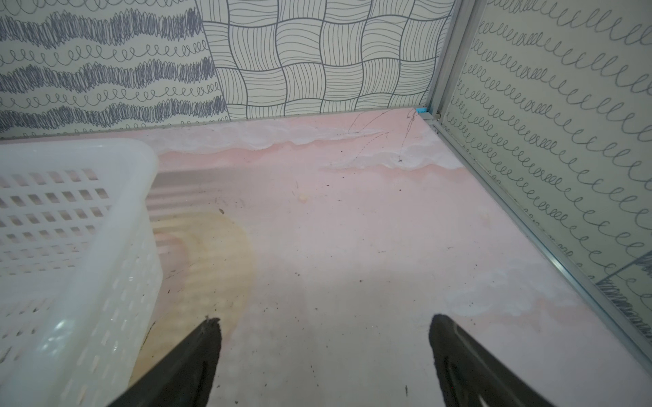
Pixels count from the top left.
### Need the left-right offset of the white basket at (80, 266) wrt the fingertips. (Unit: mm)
left 100

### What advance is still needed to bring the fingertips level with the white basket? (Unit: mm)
8

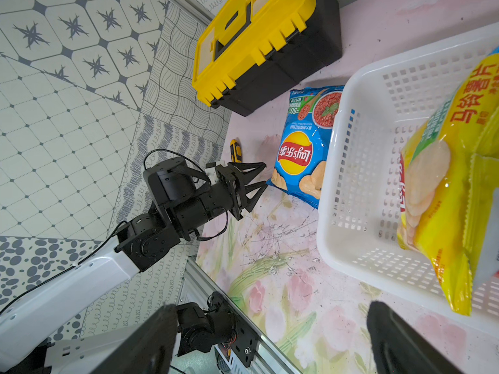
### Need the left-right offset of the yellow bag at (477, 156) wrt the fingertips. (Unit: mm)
right 131

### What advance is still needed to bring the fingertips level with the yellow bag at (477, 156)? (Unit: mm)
72

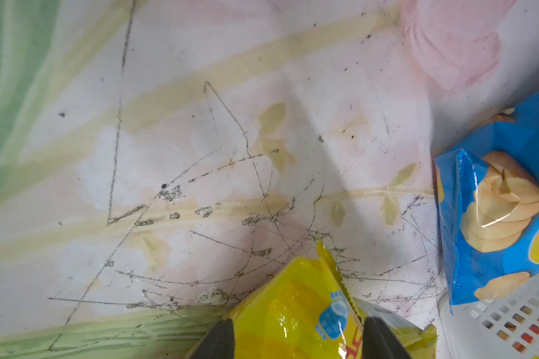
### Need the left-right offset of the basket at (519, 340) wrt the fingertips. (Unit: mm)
right 182

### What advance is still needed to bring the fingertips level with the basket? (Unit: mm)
83

